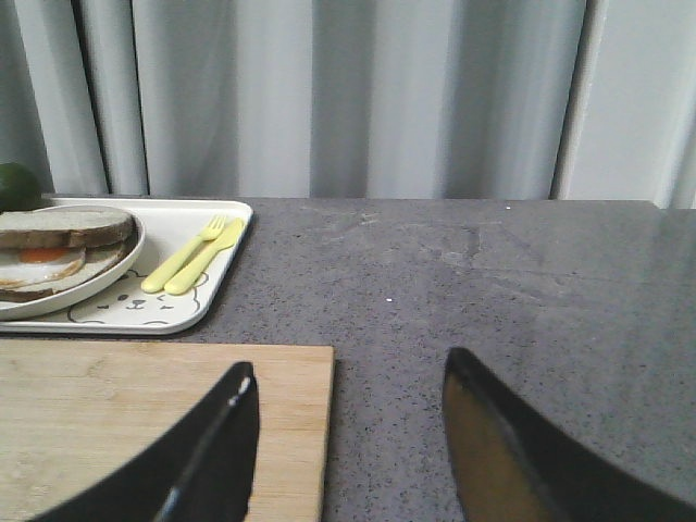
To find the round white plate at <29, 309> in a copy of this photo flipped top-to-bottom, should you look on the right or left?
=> Left.
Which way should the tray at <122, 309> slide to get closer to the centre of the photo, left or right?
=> Right.
